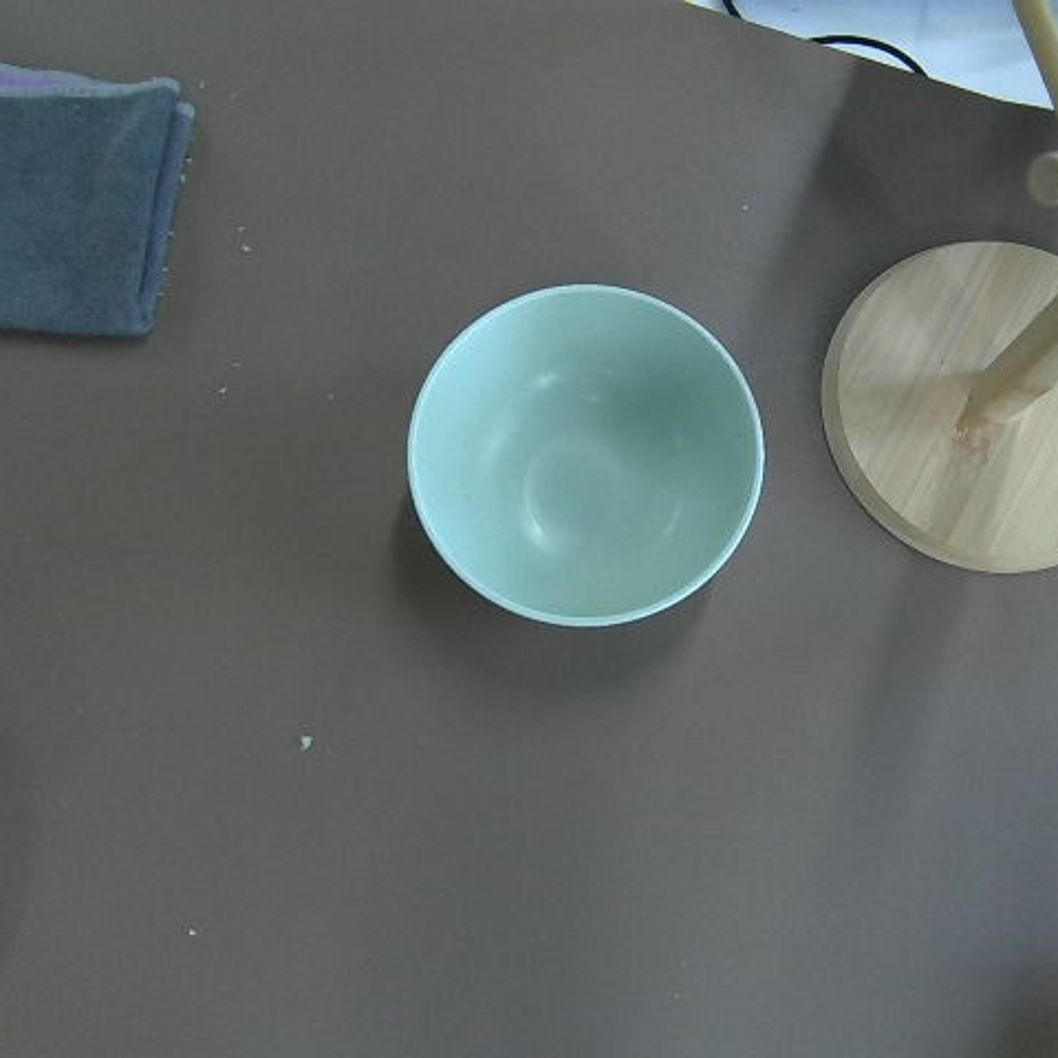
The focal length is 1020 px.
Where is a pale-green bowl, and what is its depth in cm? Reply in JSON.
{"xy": [585, 441], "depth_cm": 43.1}
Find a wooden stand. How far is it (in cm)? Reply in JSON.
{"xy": [997, 406], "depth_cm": 42.3}
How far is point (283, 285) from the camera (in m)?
0.456
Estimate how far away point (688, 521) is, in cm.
41.1
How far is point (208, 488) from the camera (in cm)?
43.5
